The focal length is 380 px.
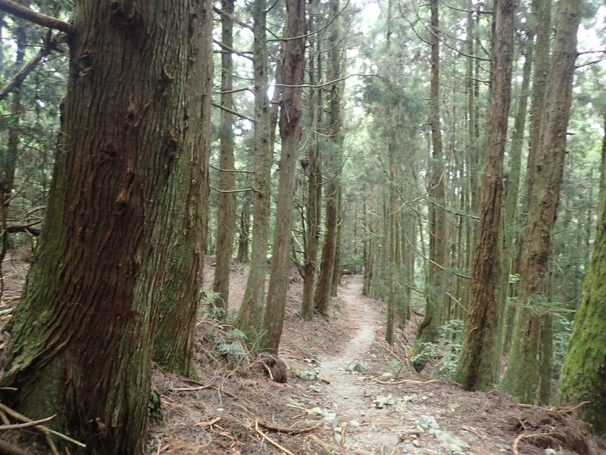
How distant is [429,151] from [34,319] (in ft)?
49.6

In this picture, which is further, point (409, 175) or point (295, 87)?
point (409, 175)

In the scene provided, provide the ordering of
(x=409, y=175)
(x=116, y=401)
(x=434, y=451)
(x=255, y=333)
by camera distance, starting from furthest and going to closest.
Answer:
(x=409, y=175), (x=255, y=333), (x=434, y=451), (x=116, y=401)

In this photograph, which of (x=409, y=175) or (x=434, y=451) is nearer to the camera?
(x=434, y=451)

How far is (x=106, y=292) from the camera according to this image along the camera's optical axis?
2314 mm

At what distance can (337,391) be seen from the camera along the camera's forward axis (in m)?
7.12

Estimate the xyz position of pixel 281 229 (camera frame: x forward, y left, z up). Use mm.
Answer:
(7781, 441, -42)

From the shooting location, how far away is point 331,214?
1518 centimetres

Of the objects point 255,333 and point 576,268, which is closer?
point 255,333

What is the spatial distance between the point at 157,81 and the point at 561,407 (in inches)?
221

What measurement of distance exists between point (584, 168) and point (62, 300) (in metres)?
20.5

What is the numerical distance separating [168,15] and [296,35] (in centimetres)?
580

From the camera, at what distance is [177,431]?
131 inches

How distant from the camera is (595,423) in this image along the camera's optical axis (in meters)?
4.45

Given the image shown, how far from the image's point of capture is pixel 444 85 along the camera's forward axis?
47.4 feet

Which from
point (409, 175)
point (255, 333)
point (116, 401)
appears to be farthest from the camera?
point (409, 175)

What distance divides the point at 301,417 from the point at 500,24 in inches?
287

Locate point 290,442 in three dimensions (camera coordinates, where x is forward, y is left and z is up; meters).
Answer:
(4.28, 0.14, -2.41)

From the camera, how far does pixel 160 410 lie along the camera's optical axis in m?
3.27

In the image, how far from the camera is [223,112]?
9.66 meters

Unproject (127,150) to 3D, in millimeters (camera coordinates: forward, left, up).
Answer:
(2320, 1068, 467)

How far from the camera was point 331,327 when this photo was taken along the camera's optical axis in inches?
570

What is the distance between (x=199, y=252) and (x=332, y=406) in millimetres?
3277
